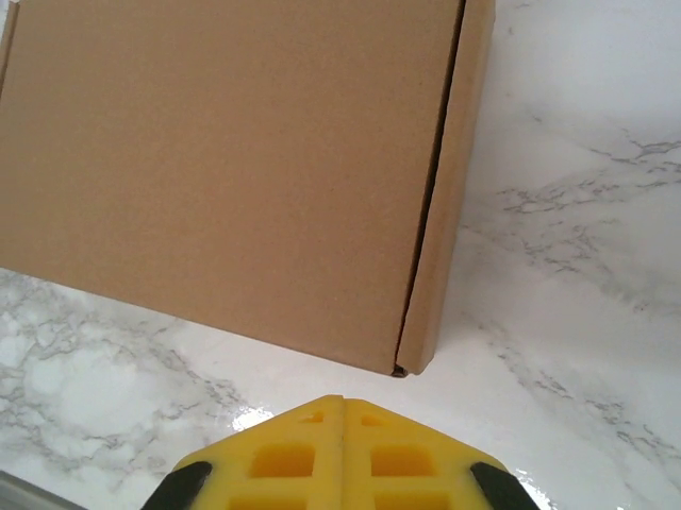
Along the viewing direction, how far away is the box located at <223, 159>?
18.4cm.
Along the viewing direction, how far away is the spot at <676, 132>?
17.0cm.
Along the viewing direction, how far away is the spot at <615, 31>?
18.2cm.
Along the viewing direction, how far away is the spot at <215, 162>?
18.5cm.
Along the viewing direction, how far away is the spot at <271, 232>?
17.2cm.
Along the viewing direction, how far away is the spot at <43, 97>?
23.3cm.
